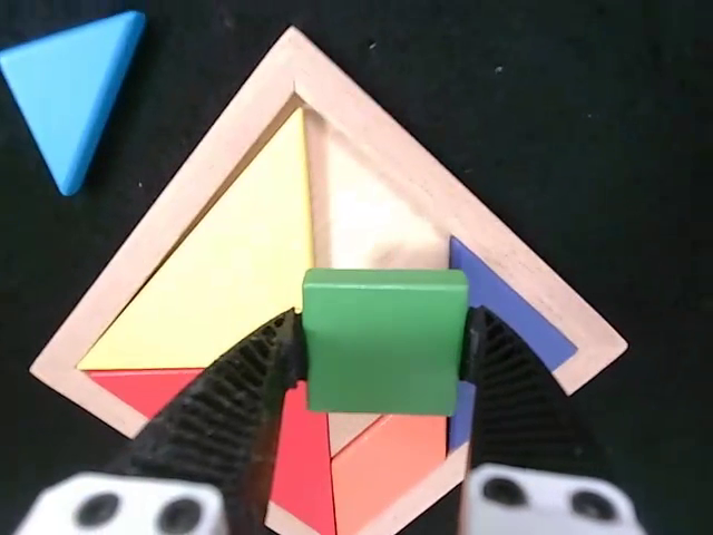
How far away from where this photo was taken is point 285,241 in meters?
0.145

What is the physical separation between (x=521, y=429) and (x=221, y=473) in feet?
0.172

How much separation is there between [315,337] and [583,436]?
62 millimetres

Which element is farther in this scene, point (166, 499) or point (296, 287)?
point (296, 287)

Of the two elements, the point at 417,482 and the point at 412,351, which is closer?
the point at 412,351

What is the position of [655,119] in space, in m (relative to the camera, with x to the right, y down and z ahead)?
(0.081, -0.037, 0.135)

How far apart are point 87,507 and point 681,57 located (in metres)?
0.162

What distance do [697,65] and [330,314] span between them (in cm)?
11.5

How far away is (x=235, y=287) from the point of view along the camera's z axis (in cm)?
15.0

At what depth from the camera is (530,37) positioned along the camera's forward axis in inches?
5.06

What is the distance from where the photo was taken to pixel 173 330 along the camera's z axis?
0.507 ft

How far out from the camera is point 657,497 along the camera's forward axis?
179 mm

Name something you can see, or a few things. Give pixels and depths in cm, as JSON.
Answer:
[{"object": "yellow triangle", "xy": [224, 290], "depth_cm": 15.0}, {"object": "green square", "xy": [384, 323], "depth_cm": 12.3}]

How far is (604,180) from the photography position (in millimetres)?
141

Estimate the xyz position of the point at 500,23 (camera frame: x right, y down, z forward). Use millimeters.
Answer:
(38, -59, 127)

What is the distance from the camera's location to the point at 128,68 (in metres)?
0.131

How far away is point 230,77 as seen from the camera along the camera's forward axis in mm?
132

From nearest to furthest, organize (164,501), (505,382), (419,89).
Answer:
(164,501) < (505,382) < (419,89)
